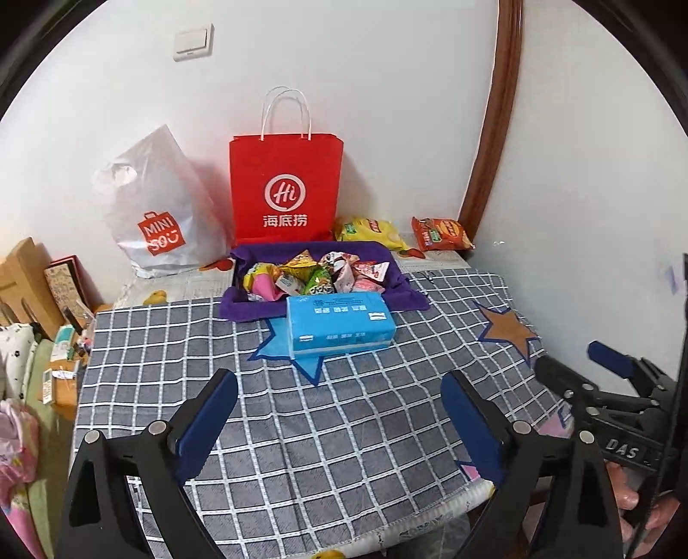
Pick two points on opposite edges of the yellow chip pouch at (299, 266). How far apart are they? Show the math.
Physical span ~ 4.9 cm
Edges: (293, 258), (308, 279)
Apparent span = sqrt((308 - 293)**2 + (279 - 258)**2) = 26 px
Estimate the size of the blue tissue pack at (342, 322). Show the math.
Physical span ~ 15.5 cm
Edges: (288, 327), (392, 318)
Apparent span = sqrt((392 - 288)**2 + (327 - 318)**2) = 104 px
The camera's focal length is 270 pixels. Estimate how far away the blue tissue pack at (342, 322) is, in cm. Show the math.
Distance from the camera = focal length * physical span / apparent span = 270 * 15.5 / 104 = 40.2 cm
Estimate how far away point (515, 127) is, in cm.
50.3
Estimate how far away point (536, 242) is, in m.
0.542
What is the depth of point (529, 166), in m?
0.507
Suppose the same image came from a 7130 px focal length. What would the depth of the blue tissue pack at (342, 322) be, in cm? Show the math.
Distance from the camera = focal length * physical span / apparent span = 7130 * 15.5 / 104 = 1062.6 cm
